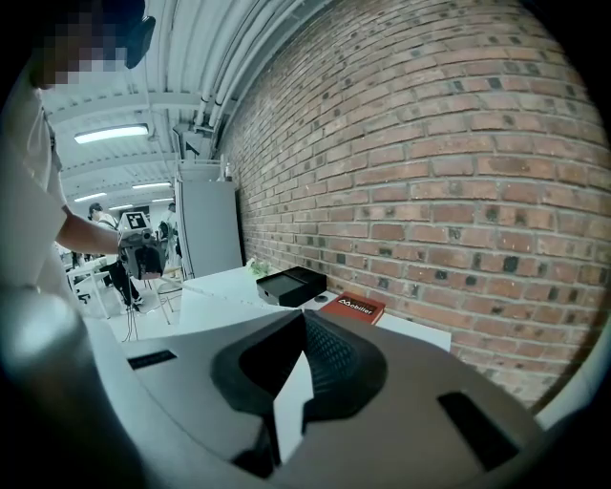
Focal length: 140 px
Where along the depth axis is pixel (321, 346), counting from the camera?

Its depth is about 8.1 cm.

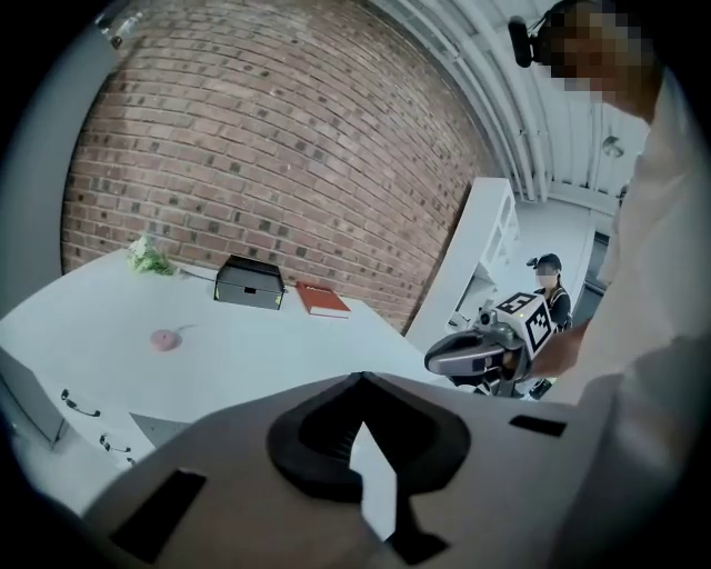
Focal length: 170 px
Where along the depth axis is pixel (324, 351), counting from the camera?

Its depth is about 42.6 cm.

